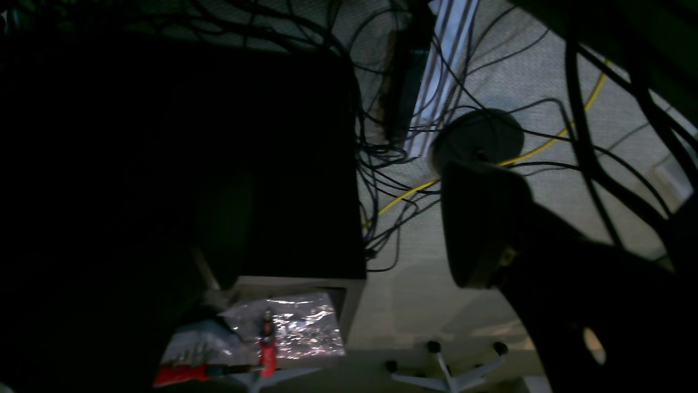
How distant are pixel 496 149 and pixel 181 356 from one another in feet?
2.544

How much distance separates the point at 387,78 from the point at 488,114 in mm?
275

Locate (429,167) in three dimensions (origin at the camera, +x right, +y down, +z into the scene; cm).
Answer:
(20.1, -8.6, 80.2)

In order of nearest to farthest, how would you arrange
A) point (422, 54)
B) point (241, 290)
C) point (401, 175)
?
point (241, 290), point (422, 54), point (401, 175)

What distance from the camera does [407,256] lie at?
112.9cm

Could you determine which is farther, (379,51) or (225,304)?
(379,51)

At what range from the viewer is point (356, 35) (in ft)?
1.929

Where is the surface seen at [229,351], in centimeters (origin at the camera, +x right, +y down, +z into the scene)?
(-12.4, 15.0, 29.3)

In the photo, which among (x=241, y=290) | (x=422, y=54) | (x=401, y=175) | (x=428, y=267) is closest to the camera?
(x=241, y=290)

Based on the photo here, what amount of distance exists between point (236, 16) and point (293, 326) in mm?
550

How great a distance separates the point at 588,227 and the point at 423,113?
84.1 centimetres

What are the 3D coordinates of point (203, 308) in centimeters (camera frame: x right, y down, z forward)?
(-13.6, 9.7, 26.3)

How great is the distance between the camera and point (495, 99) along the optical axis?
2.339 feet

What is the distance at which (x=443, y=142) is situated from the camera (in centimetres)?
74.8

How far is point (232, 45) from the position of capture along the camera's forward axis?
0.570 m

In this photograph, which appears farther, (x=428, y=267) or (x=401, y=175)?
(x=428, y=267)

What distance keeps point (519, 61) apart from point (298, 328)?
2.336ft

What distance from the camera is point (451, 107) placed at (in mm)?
696

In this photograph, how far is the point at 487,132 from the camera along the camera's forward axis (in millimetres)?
739

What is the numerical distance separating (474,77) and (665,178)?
0.805 meters

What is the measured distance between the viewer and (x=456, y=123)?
0.726 m

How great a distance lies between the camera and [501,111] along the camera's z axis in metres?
0.730

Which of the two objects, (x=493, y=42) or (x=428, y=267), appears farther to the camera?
(x=428, y=267)
